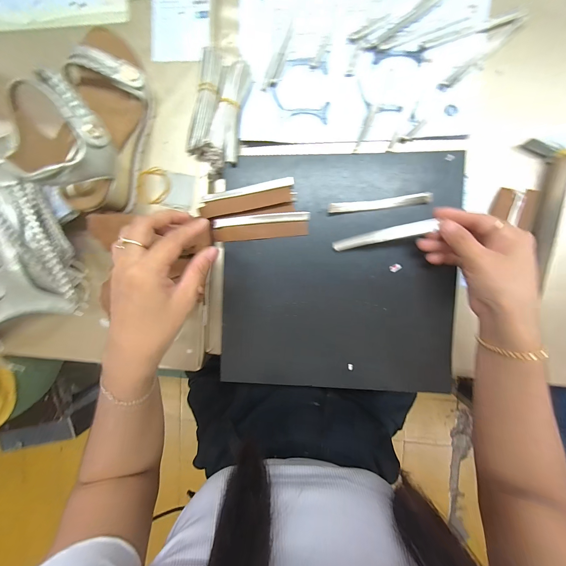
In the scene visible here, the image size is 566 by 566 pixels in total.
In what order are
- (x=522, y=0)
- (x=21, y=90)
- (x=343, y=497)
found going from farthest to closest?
(x=522, y=0) > (x=21, y=90) > (x=343, y=497)

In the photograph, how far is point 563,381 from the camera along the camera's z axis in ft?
1.292

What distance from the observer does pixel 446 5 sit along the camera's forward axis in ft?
1.016

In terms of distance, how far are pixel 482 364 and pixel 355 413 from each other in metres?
0.207

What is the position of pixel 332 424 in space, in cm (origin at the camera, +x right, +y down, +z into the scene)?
(7.7, 22.0, 39.5)

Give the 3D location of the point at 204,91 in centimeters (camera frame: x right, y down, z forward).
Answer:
(-9.9, -24.2, 32.0)

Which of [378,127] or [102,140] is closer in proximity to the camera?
[102,140]

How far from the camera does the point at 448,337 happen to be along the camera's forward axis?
0.324 meters

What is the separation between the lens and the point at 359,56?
32.4 centimetres

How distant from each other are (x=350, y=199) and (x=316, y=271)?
10.1 cm

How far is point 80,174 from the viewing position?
10.91 inches

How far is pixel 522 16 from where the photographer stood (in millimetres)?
301

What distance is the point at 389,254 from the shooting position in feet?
1.050

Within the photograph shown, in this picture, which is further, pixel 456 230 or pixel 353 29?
pixel 353 29

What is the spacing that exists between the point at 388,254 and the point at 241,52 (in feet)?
1.076

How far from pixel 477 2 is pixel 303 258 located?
0.373 metres

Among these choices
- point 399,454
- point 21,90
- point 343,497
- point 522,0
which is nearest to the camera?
point 343,497

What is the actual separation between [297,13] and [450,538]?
55.0cm

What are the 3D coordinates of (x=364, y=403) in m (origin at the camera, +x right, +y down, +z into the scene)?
(0.139, 0.207, 0.434)

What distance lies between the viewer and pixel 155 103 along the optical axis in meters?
0.347

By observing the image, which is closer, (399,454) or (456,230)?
(456,230)

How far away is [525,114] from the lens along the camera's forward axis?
0.312m

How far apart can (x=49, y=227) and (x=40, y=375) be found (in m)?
0.462
